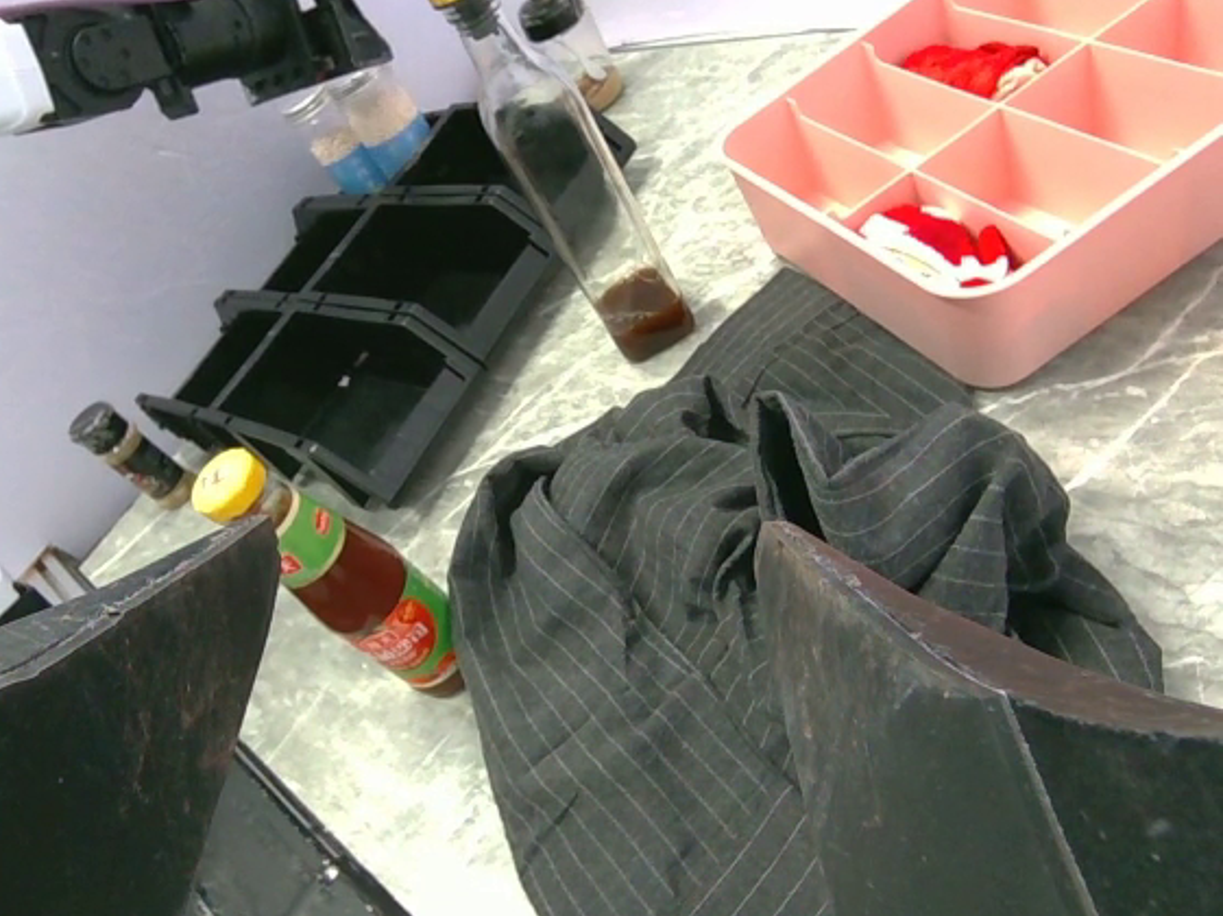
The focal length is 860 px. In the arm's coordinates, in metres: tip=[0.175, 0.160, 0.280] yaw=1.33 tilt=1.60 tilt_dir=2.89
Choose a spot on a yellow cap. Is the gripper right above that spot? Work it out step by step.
Yellow cap: at (227, 487)
Where the gripper would land: (875, 900)
Gap right in the image ≈ -0.199 m
Gap up in the image ≈ 0.144 m
Image right, in the arm's axes = (cos(yaw), sin(yaw)) = (cos(1.33), sin(1.33)) = (0.238, 0.971)
Image up, in the arm's axes = (-sin(yaw), cos(yaw)) = (-0.971, 0.238)
Move = gap right * image right + gap up * image up = -0.199 * (0.238, 0.971) + 0.144 * (-0.971, 0.238) = (-0.187, -0.159) m
New position = tip + move = (0.175, 0.160) + (-0.187, -0.159) = (-0.012, 0.001) m
Distance to move = sqrt((-0.187)^2 + (-0.159)^2) = 0.245 m
Lined up (within 0.02 m)? 0.245 >= 0.02, so no
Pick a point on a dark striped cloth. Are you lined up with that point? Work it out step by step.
Dark striped cloth: at (615, 655)
Where the gripper would land: (875, 900)
Gap right in the image ≈ -0.087 m
Gap up in the image ≈ 0.107 m
Image right, in the arm's axes = (cos(yaw), sin(yaw)) = (cos(1.33), sin(1.33)) = (0.238, 0.971)
Image up, in the arm's axes = (-sin(yaw), cos(yaw)) = (-0.971, 0.238)
Move = gap right * image right + gap up * image up = -0.087 * (0.238, 0.971) + 0.107 * (-0.971, 0.238) = (-0.125, -0.059) m
New position = tip + move = (0.175, 0.160) + (-0.125, -0.059) = (0.050, 0.101) m
Distance to move = sqrt((-0.125)^2 + (-0.059)^2) = 0.138 m
Lined up (within 0.02 m)? 0.138 >= 0.02, so no
